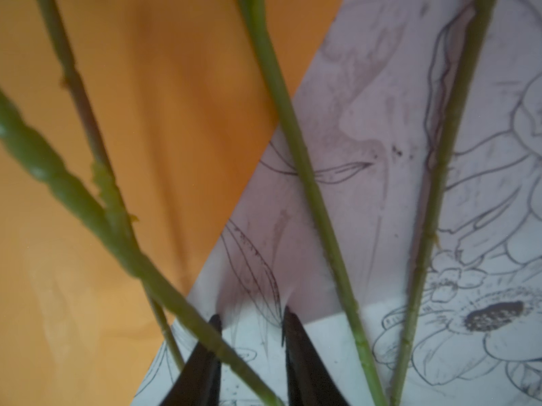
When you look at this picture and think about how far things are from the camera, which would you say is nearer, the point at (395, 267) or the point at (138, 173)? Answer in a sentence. For the point at (395, 267) versus the point at (138, 173), closer to the camera is the point at (138, 173).
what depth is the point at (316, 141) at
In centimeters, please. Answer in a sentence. The point at (316, 141) sits 7.2 centimetres from the camera.
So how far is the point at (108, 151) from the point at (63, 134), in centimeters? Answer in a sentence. The point at (108, 151) and the point at (63, 134) sit about 1.4 centimetres from each other.
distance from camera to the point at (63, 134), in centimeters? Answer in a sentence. The estimated depth of the point at (63, 134) from the camera is 6.4 centimetres.
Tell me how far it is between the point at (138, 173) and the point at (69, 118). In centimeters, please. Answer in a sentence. The estimated distance from the point at (69, 118) to the point at (138, 173) is 2.4 centimetres.
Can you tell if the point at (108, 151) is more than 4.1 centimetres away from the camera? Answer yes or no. Yes
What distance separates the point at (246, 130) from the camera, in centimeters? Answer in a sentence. The scene depth at the point at (246, 130) is 6.9 centimetres.
